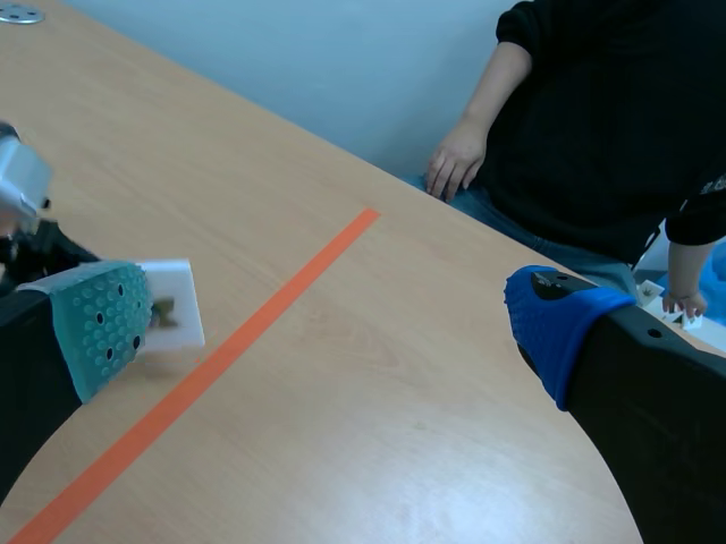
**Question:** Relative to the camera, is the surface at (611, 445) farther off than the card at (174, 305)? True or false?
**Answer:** false

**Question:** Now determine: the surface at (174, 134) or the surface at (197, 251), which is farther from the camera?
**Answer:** the surface at (174, 134)

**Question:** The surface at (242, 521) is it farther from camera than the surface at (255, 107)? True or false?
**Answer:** false

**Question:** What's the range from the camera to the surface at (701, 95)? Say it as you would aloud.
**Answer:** sixty-five centimetres

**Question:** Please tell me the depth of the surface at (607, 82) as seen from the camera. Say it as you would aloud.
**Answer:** sixty-eight centimetres

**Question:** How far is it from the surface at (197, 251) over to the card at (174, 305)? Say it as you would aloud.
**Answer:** sixteen centimetres

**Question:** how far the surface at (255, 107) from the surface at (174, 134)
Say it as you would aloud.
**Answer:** fifteen centimetres

